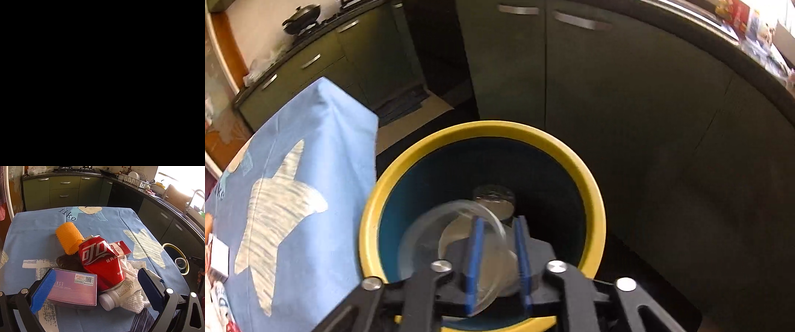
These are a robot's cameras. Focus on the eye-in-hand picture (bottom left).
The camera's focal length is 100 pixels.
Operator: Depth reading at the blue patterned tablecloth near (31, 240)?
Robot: 10.4 inches
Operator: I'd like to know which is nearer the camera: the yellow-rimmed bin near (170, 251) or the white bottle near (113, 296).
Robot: the white bottle
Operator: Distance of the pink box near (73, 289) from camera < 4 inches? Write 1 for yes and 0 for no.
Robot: 0
